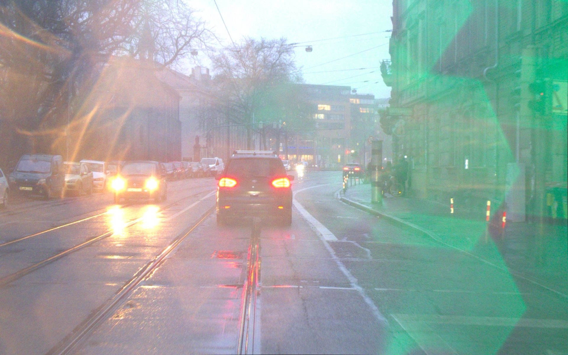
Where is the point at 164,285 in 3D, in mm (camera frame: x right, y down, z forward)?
(-1458, 1370, 12571)

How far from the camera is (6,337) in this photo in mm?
8577

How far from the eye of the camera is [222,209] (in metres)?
23.8

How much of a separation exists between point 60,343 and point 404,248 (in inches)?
458

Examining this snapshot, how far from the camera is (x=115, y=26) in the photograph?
55.7 m

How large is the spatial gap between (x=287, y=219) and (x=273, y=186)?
84cm

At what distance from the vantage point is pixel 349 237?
21.2m

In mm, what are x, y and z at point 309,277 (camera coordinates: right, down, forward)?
(369, 1377, 13590)

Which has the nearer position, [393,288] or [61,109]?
[393,288]

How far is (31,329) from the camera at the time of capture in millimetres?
9166

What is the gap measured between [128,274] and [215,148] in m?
10.5

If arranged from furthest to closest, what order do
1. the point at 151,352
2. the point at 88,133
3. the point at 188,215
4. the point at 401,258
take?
the point at 88,133
the point at 188,215
the point at 401,258
the point at 151,352

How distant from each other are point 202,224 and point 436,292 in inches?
466

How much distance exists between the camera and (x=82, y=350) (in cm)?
825

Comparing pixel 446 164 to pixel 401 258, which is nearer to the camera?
pixel 401 258

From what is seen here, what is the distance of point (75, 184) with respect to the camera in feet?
144

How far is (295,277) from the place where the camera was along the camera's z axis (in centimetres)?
1363

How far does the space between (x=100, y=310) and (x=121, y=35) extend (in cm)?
4320

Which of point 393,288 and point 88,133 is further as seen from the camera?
point 88,133

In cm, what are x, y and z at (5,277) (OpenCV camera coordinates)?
(-351, 130, 1283)

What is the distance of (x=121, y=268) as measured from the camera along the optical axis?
1440 cm

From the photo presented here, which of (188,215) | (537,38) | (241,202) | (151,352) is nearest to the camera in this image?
(151,352)

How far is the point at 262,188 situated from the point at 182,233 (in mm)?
3226
